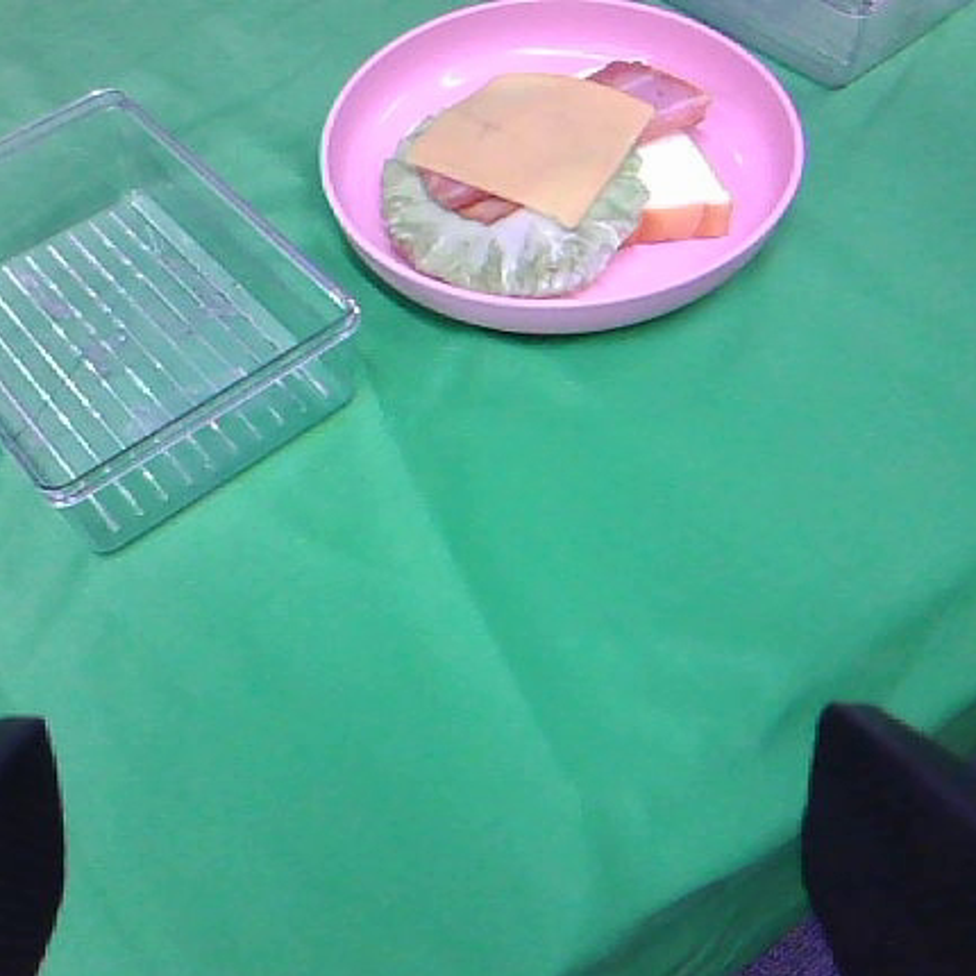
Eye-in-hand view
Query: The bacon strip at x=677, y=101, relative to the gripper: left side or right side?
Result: right
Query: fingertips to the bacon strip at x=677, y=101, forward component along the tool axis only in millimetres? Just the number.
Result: 430
